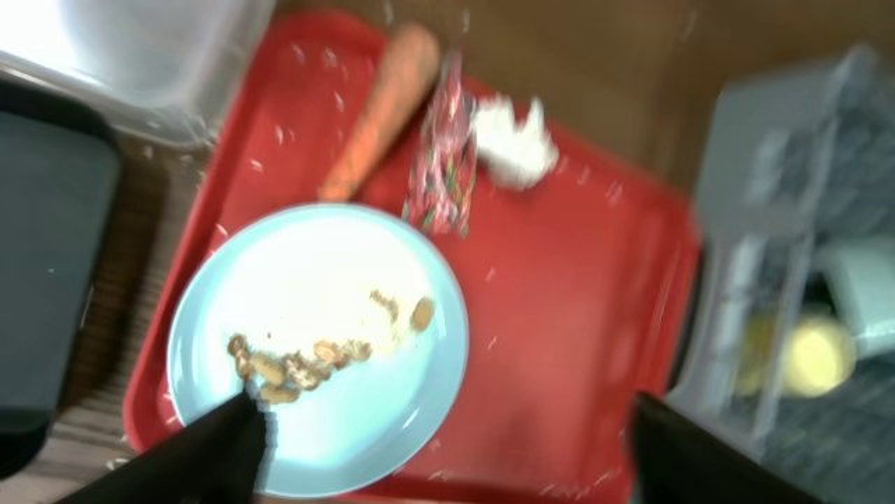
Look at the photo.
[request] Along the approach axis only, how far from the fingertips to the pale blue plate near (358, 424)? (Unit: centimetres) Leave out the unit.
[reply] 15.6
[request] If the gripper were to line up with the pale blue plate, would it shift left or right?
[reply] left
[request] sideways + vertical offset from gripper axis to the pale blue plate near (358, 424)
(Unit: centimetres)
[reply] 6.1 left, 16.9 down
